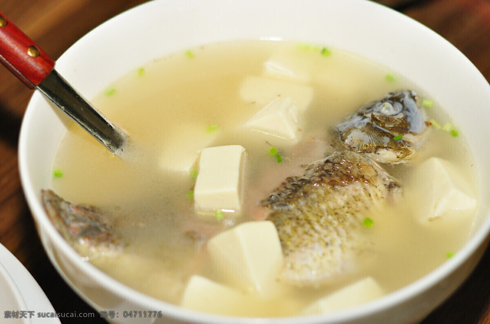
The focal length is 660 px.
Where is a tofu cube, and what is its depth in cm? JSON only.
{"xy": [347, 297], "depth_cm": 24.2}
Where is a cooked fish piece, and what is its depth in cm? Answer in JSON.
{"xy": [326, 215], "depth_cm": 26.2}
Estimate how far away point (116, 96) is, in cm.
32.6
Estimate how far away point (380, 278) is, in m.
0.253
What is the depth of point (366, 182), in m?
0.276
